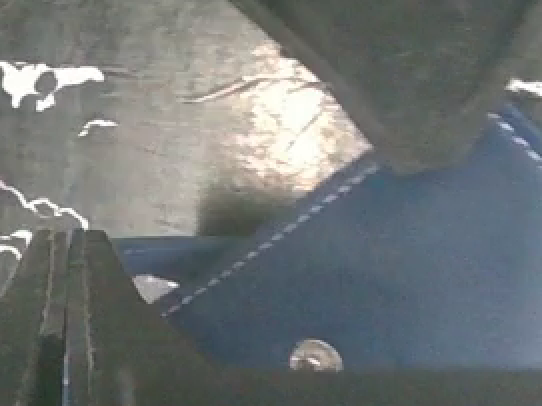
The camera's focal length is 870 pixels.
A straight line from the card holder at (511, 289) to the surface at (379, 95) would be 5.3 cm long.
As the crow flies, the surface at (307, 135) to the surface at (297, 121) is 0.4 cm.
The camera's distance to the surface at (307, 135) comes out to 18.5 cm.
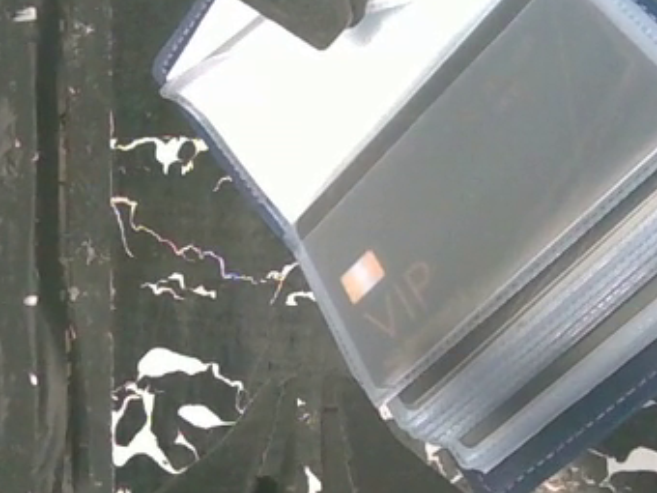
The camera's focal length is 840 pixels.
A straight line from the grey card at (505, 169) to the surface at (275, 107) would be 7.0 cm long.
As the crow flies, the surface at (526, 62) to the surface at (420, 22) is 3.2 cm.
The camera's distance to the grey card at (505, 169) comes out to 17.3 cm.
